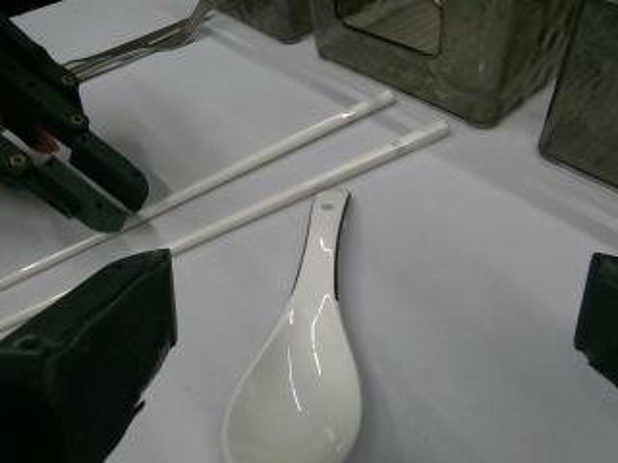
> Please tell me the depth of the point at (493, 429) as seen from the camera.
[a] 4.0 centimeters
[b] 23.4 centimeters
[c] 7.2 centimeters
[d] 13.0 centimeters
d
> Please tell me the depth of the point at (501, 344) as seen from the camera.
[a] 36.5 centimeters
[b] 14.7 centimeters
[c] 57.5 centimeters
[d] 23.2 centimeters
b
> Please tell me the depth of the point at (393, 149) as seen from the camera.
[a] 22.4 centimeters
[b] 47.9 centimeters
a
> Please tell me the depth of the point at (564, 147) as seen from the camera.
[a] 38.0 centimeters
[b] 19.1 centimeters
b
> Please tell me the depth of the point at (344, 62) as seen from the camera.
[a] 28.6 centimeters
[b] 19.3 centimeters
a
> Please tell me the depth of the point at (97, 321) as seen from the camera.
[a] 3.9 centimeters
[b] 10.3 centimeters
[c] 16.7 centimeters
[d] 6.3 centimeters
d
